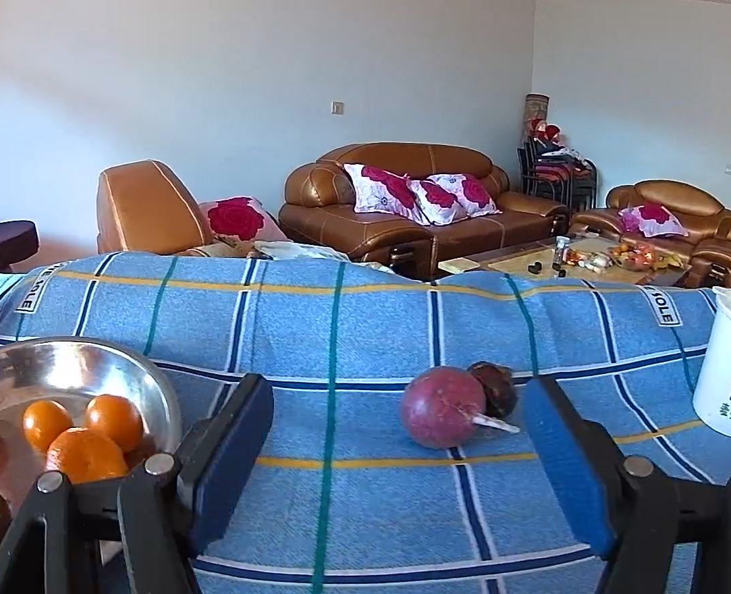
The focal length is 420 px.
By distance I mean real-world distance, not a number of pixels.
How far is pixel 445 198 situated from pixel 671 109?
8.642 ft

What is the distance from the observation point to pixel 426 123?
321.5cm

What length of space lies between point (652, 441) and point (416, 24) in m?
3.514

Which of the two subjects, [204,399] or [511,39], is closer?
[204,399]

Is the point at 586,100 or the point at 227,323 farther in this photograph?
the point at 586,100

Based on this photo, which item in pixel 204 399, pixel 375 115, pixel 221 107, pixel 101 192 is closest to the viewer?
pixel 204 399

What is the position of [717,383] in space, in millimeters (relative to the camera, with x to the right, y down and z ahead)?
(267, 73, 228)

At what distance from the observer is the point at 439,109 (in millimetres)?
3263

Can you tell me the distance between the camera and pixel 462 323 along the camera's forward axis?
1.048 feet

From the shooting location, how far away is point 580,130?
3649mm

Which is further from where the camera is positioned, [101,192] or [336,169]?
[336,169]

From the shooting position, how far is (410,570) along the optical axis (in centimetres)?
16.4

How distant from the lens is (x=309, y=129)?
2646 mm

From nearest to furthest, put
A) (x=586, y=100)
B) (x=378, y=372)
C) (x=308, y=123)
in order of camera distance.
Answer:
1. (x=378, y=372)
2. (x=308, y=123)
3. (x=586, y=100)

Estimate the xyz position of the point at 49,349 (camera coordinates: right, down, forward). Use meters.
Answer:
(-0.251, 0.046, 0.257)

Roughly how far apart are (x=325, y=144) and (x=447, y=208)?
38.23 inches

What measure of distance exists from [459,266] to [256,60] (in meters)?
1.844

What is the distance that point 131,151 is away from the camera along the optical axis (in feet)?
6.562

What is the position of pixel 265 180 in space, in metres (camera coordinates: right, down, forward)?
(-0.660, -0.750, 2.580)

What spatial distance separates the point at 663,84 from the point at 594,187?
52.64 inches

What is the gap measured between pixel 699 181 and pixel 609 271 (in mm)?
2519

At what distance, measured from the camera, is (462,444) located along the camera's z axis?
0.250 metres

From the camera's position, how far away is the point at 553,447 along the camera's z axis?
0.090 m
